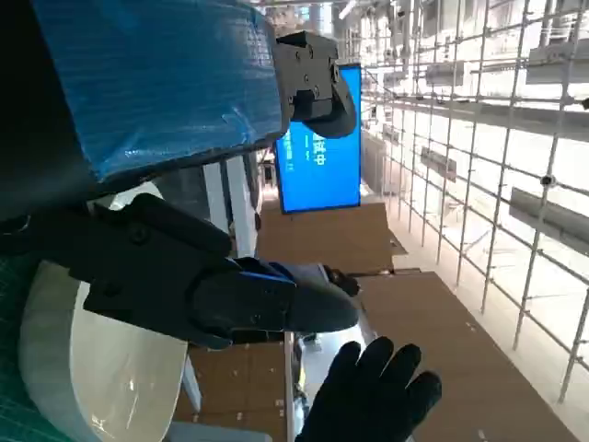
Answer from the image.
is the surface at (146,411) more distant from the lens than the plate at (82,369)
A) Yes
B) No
A)
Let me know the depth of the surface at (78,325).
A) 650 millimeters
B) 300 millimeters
B)
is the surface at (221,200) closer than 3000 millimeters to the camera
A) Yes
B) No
A)
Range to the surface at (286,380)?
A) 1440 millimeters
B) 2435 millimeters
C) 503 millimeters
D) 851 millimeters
B)
